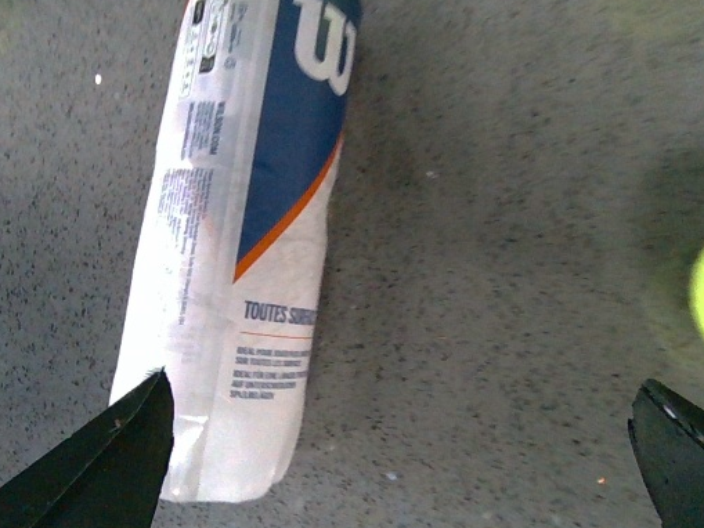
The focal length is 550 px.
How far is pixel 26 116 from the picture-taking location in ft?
1.04

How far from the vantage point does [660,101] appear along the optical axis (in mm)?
225

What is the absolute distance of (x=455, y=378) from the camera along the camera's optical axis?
0.754ft

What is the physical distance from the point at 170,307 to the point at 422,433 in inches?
4.53

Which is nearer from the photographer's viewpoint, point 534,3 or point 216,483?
point 216,483

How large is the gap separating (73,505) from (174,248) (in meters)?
0.14

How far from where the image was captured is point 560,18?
0.792ft

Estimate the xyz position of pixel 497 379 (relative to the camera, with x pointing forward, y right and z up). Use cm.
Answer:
(22.5, 5.9, -4.7)

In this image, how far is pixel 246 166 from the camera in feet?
0.64

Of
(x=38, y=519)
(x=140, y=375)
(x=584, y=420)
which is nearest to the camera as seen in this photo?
(x=38, y=519)

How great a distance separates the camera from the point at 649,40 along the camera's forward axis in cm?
23.0

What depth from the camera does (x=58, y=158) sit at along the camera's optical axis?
1.004 ft

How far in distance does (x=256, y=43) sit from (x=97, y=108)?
15.1 centimetres

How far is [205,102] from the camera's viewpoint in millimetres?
198

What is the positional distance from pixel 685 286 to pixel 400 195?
4.69 inches

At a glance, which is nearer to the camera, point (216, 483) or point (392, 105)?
point (216, 483)

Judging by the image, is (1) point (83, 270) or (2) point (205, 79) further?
(1) point (83, 270)

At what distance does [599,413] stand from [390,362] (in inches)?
3.33

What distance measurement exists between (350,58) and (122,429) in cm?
18.1

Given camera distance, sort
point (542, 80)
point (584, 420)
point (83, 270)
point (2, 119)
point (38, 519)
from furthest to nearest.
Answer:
point (2, 119) → point (83, 270) → point (542, 80) → point (584, 420) → point (38, 519)

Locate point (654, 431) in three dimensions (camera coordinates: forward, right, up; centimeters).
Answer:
(9.3, 5.1, -2.9)

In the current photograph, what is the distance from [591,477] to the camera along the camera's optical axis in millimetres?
211

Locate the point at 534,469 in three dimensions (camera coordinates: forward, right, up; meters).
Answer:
(0.217, 0.072, -0.081)
